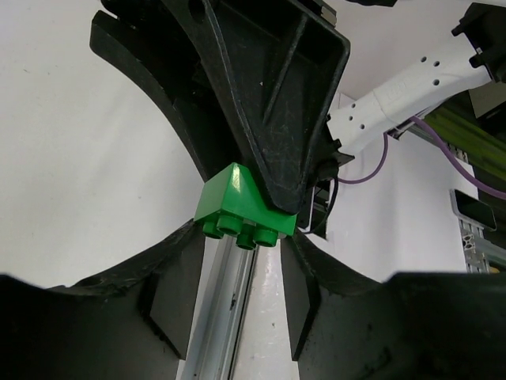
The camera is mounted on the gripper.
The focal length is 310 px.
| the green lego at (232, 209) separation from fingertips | 40 mm |
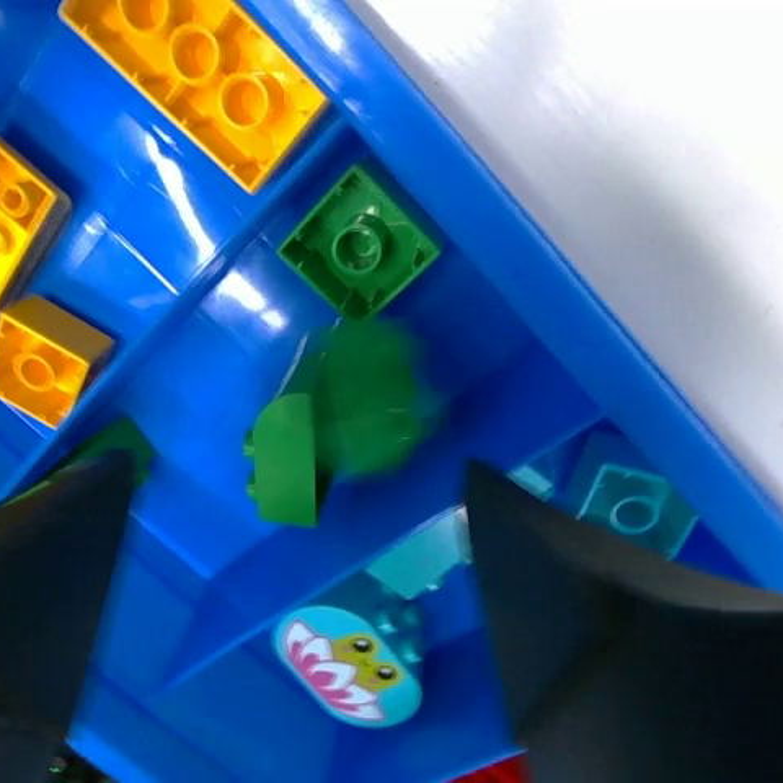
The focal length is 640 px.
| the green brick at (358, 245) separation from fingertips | 64 mm |
